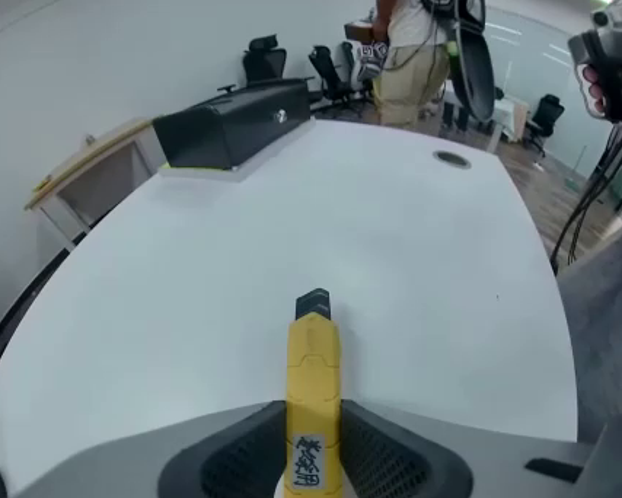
Operator: Distance from camera: which is greater, the spot at <219, 252> or the spot at <143, 358>?
Robot: The spot at <219, 252>.
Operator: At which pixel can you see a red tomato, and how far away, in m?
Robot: I don't see the red tomato anywhere in the frame.
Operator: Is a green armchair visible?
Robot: Nope.
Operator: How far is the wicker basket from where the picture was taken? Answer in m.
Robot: This photo doesn't show any wicker basket.
